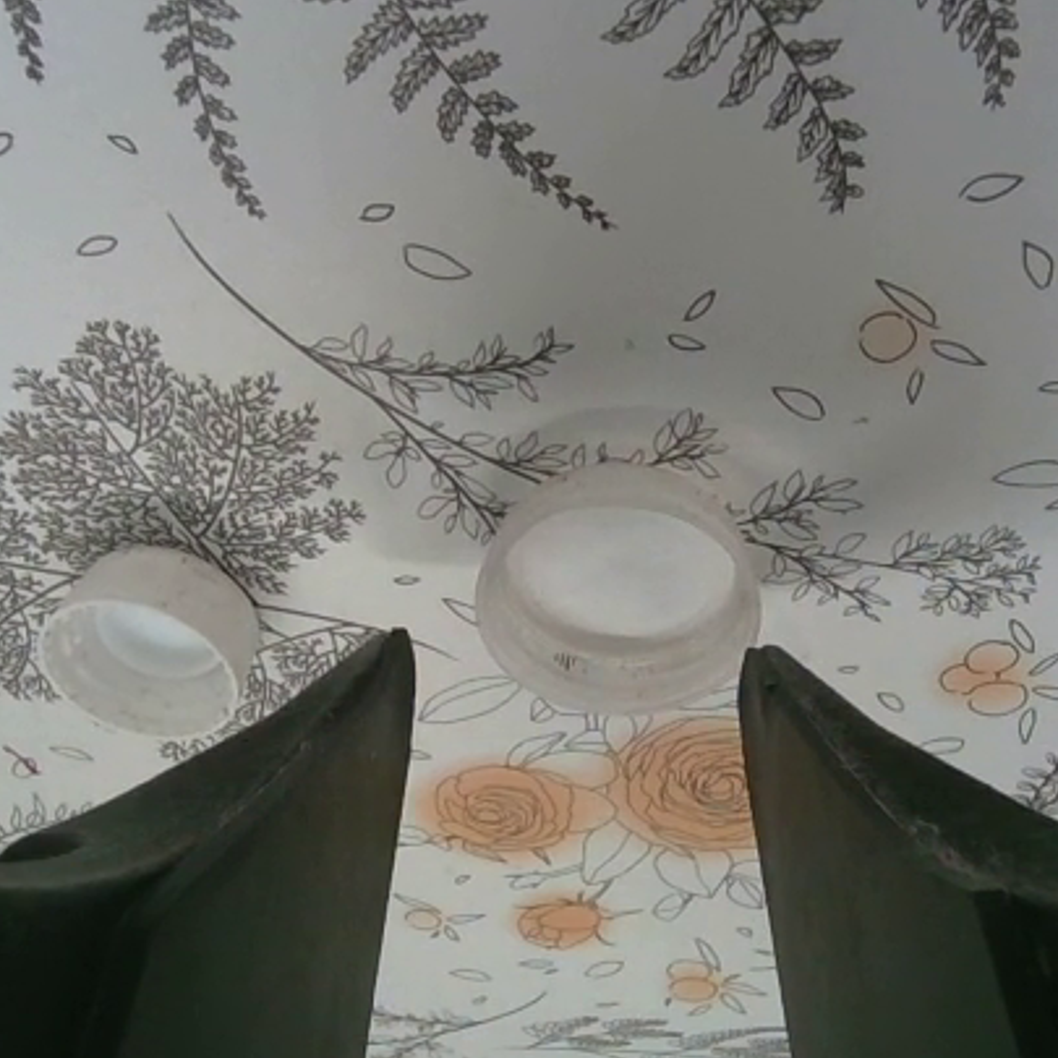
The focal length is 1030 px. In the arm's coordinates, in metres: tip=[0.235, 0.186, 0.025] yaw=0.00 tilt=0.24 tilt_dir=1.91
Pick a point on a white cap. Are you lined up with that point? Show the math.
White cap: pixel (615, 581)
Spot straight below the gripper: (585, 593)
Gap right in the picture ≈ 0.005 m
Gap up in the picture ≈ 0.003 m
Picture right, in the arm's axes = (cos(yaw), sin(yaw)) = (cos(0.00), sin(0.00)) = (1.000, 0.000)
Picture up, in the arm's axes = (-sin(yaw), cos(yaw)) = (0.000, 1.000)
Move = gap right · picture right + gap up · picture up = 0.005 · (1.000, 0.000) + 0.003 · (0.000, 1.000) = (0.005, 0.003) m
New position = tip + move = (0.235, 0.186) + (0.005, 0.003) = (0.240, 0.189) m
Distance to move = √(0.005² + 0.003²) = 0.006 m
Lined up (within 0.02 m)? 0.006 < 0.02, so yes
